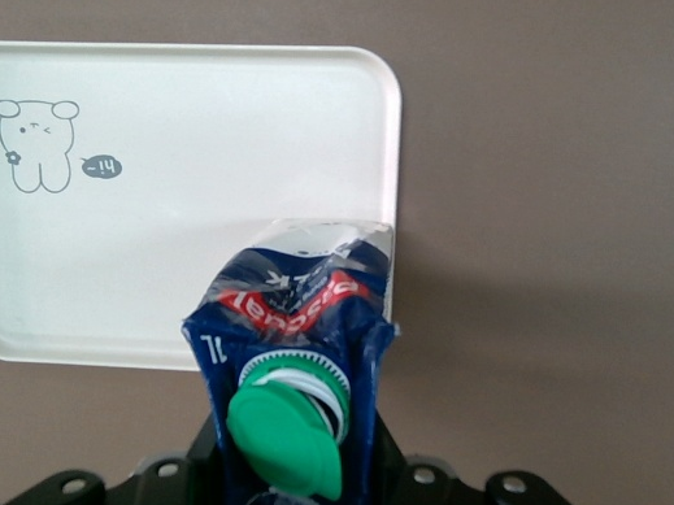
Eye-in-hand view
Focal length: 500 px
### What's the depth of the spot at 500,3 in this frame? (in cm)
Somewhere near 31.8 centimeters.

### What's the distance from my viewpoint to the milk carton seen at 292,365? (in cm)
About 12.8 centimeters.

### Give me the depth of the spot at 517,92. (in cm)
32.7 centimeters.

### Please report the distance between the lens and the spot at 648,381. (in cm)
35.6 centimeters, roughly.

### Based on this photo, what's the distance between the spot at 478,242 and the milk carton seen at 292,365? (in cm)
Approximately 24.5 centimeters.

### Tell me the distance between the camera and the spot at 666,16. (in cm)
31.5 centimeters or so.

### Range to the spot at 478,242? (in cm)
The camera is 34.5 centimeters from the spot at 478,242.

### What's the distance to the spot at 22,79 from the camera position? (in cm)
33.8 centimeters, roughly.

